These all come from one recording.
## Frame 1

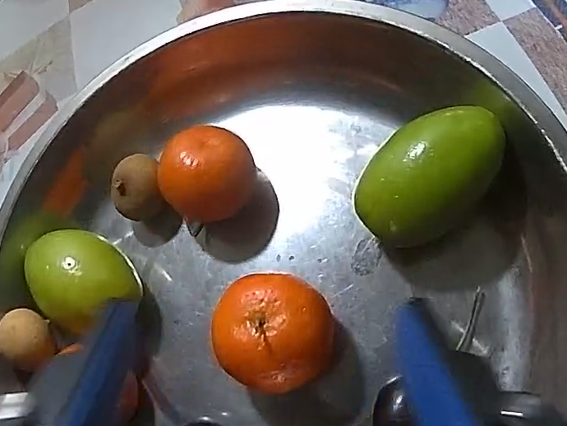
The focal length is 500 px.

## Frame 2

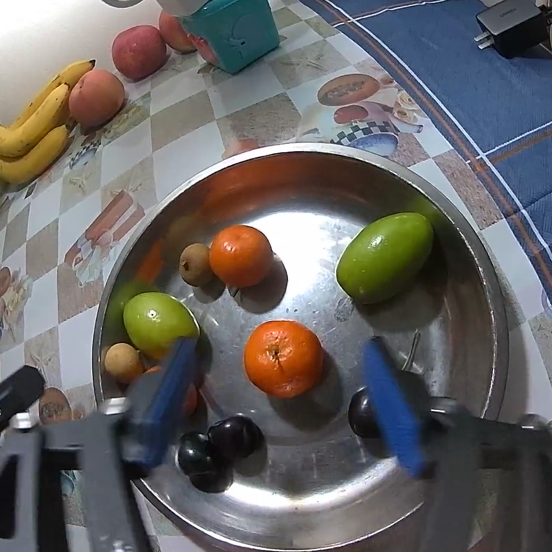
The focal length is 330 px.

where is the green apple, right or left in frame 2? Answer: left
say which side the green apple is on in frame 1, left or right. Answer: left
